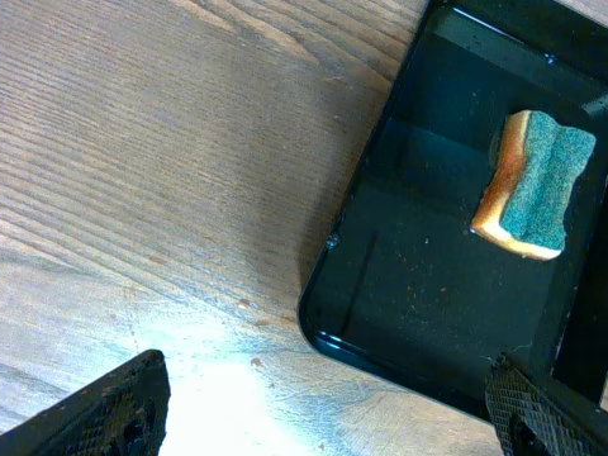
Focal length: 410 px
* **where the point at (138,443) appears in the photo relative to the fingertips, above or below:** below
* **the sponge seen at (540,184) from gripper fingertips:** 9 in
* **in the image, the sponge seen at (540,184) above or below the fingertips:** above
